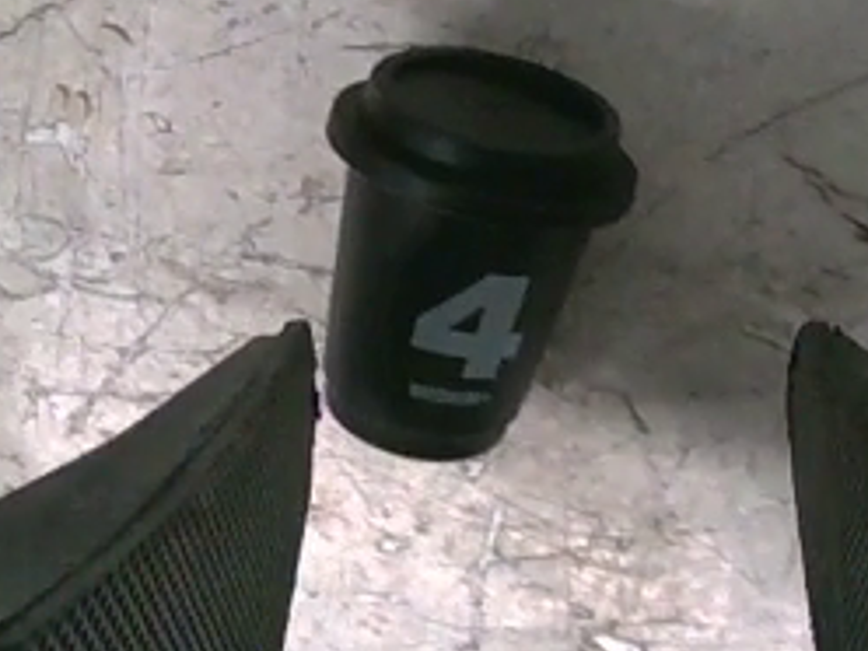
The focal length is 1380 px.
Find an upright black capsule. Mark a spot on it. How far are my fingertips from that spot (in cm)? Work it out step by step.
Where the fingertips would meet: pixel (518, 371), depth ≈ 14.9 cm
Upright black capsule: pixel (460, 250), depth ≈ 15.0 cm
Forward = object depth − fingertip depth = 15.0 − 14.9 = 0.1 cm
Right of the fingertips ≈ -0.6 cm
Down from the fingertips ≈ -1.3 cm
Straight-line distance = √(forward² + right² + down²) = √(0.1² + (-0.6)² + (-1.3)²) = 1.4 cm
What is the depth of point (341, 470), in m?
0.191
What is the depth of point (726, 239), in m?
0.177
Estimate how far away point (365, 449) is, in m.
0.189
